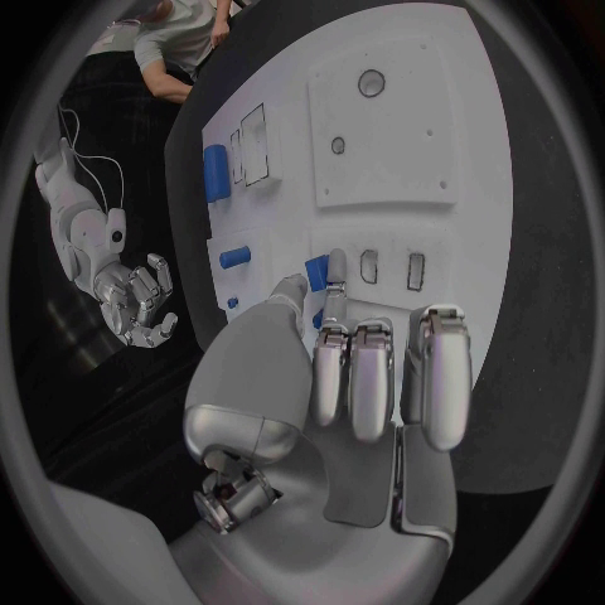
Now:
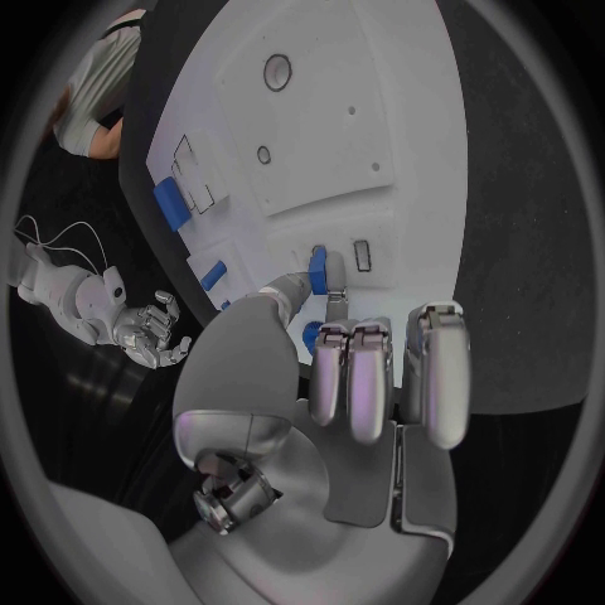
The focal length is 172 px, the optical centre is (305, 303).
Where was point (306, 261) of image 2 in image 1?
[351, 267]
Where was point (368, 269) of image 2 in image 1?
[418, 288]
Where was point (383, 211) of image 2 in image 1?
[442, 229]
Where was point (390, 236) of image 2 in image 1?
[446, 254]
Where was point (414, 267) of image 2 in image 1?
[460, 297]
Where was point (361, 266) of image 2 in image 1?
[411, 283]
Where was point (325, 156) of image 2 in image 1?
[400, 163]
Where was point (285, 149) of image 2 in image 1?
[362, 146]
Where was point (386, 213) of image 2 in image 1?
[445, 231]
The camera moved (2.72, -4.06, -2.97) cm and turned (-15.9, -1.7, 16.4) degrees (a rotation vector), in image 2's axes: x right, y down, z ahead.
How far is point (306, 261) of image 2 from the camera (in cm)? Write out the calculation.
Match in image 1: (351, 267)
Lens distortion: too large to triangulate
Depth ≈ 15.4 cm
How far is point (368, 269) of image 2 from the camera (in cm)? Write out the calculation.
Match in image 1: (418, 288)
Lens distortion: too large to triangulate
Depth ≈ 12.9 cm
